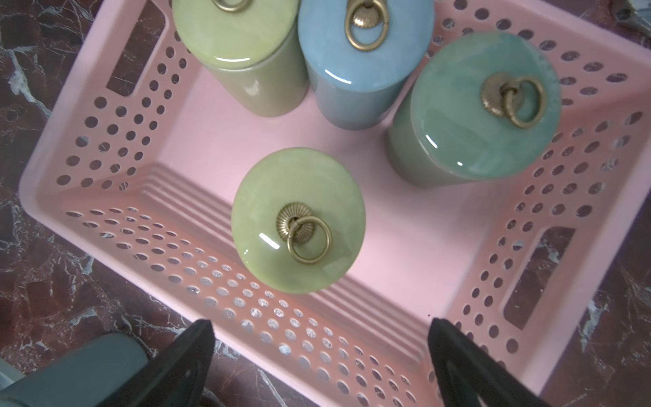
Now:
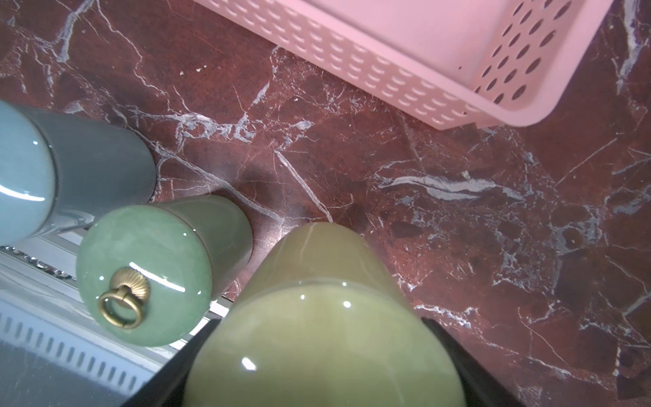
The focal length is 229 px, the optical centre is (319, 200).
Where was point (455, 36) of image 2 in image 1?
[424, 288]
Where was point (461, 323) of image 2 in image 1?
out of view
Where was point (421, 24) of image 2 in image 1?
[393, 275]
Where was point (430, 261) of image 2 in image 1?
out of view
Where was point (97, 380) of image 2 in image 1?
out of view
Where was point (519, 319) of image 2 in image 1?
out of view
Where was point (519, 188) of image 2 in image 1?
out of view
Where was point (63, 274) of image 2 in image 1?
out of view
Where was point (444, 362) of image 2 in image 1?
moved
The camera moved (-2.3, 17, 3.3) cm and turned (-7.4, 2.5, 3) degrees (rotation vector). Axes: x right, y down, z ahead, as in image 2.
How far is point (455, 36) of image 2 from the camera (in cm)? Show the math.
In image 1: (424, 288)
Lens distortion: small, but non-square pixels can throw off triangulation
Depth by eye ≈ 19.0 cm
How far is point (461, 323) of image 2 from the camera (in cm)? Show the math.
In image 1: out of view, so can't triangulate
Depth by eye ≈ 21.9 cm
